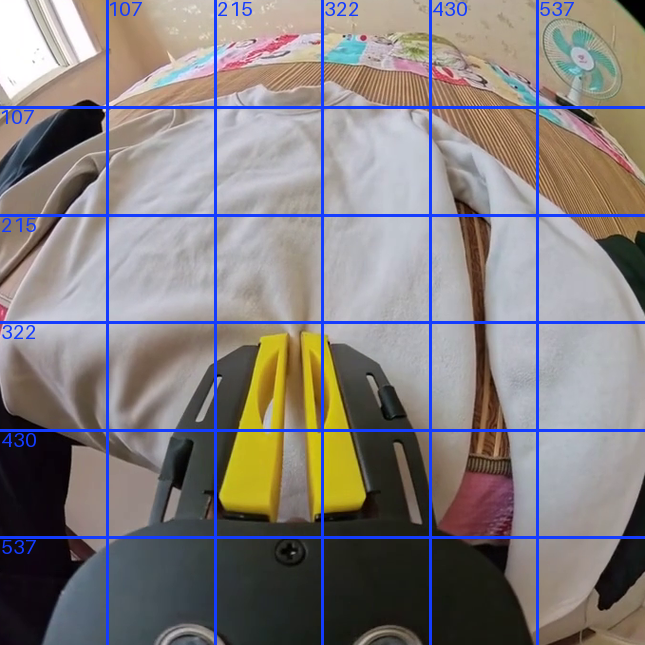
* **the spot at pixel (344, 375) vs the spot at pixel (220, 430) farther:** the spot at pixel (344, 375)
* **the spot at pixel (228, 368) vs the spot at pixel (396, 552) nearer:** the spot at pixel (396, 552)
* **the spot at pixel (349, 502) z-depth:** 6 cm
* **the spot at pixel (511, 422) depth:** 13 cm
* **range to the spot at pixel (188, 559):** 3 cm
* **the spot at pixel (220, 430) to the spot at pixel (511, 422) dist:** 16 cm
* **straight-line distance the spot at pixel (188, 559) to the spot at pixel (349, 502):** 4 cm
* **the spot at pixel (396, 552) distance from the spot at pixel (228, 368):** 8 cm
